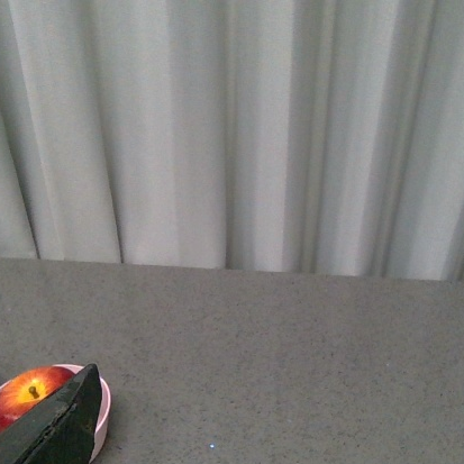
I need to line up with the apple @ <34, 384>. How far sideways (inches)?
7.6 inches left.
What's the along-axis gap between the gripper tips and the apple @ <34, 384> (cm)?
Approx. 22.0 centimetres.
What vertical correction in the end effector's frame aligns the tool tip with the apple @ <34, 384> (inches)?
8.5 inches down.
